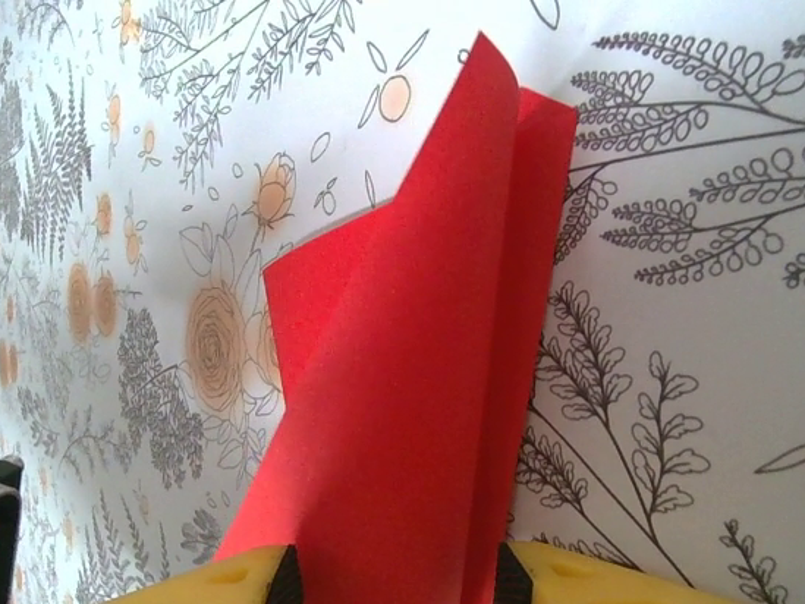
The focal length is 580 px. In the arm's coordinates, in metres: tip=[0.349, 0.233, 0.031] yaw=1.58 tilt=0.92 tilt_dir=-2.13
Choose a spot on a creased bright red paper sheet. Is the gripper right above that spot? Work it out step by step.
Creased bright red paper sheet: at (409, 311)
Where the gripper would land: (400, 569)
Gap right in the picture ≈ 0.006 m
Gap up in the picture ≈ 0.042 m
Picture right, in the arm's axes = (cos(yaw), sin(yaw)) = (cos(1.58), sin(1.58)) = (-0.009, 1.000)
Picture up, in the arm's axes = (-sin(yaw), cos(yaw)) = (-1.000, -0.009)
Move = gap right · picture right + gap up · picture up = 0.006 · (-0.009, 1.000) + 0.042 · (-1.000, -0.009) = (-0.042, 0.006) m
New position = tip + move = (0.349, 0.233) + (-0.042, 0.006) = (0.307, 0.239) m
Distance to move = √((-0.042)² + 0.006²) = 0.042 m
Lined up (within 0.02 m)? 0.042 ≥ 0.02, so no
